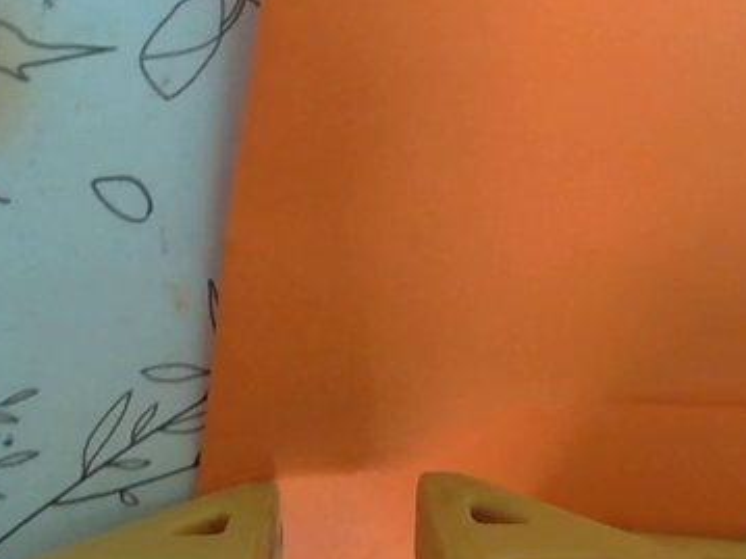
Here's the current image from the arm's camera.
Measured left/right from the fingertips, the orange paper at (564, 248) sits 1.0 inches to the right.
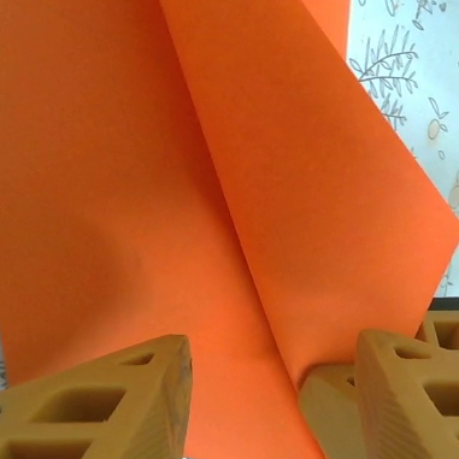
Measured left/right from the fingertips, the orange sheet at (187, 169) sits 0.8 inches to the left.
